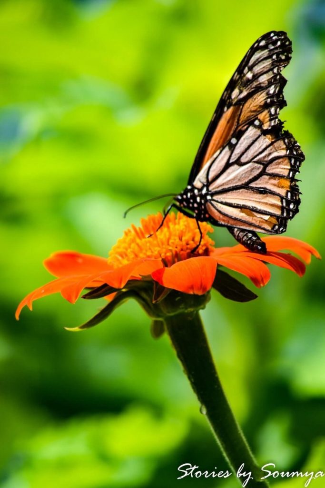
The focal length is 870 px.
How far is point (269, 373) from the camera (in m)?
0.27
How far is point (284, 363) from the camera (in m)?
0.26
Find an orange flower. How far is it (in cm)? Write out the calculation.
Position in the image: (166, 264)
Edges: (20, 303), (315, 252)
Apparent size = √((315 - 20)² + (303 - 252)²) = 299 px
Real size ≈ 6.2 cm
Depth = focal length × real size / apparent size = 870 × 6.2 / 299 = 18.0 cm
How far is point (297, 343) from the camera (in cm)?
26.8
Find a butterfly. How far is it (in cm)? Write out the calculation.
Position in the image: (246, 154)
Edges: (235, 238), (273, 31)
Apparent size = √((273 - 235)² + (238 - 31)²) = 210 px
Real size ≈ 5.0 cm
Depth = focal length × real size / apparent size = 870 × 5.0 / 210 = 20.7 cm
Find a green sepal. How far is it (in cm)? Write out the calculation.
Position in the image: (103, 311)
Edges: (70, 331), (132, 291)
Apparent size = √((132 - 70)² + (331 - 291)²) = 74 px
Real size ≈ 1.5 cm
Depth = focal length × real size / apparent size = 870 × 1.5 / 74 = 17.6 cm
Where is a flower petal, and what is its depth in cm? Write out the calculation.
Position in the image: (276, 246)
Edges: (213, 250), (315, 248)
Apparent size = √((315 - 213)² + (250 - 248)²) = 102 px
Real size ≈ 2.2 cm
Depth = focal length × real size / apparent size = 870 × 2.2 / 102 = 18.8 cm
